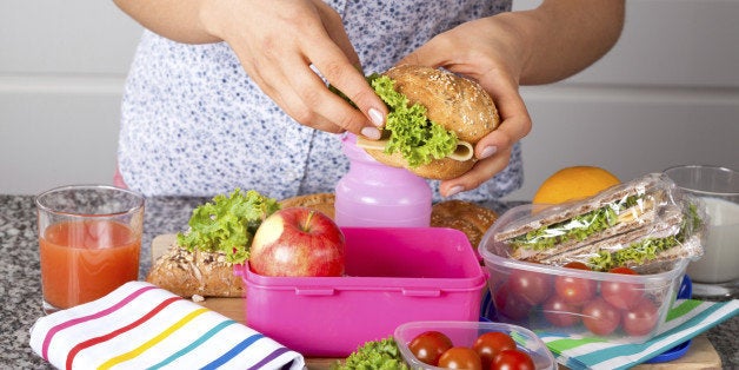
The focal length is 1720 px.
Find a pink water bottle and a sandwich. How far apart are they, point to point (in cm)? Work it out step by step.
Pink water bottle: pixel (379, 193), depth ≈ 133.8 cm
Sandwich: pixel (611, 229), depth ≈ 126.5 cm
Offset across the image ≈ 17.2 cm
Depth offset = 133.8 - 126.5 = 7.3 cm
Distance = sqrt(offset across the image^2 + depth offset^2) = sqrt(17.2^2 + 7.3^2) = 18.7 cm
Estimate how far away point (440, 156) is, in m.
1.246
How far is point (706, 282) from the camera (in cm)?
135.9
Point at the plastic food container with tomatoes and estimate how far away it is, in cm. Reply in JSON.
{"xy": [577, 293], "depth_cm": 123.8}
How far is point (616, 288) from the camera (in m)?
1.233
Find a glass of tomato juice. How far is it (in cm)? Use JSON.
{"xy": [87, 242], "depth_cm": 127.1}
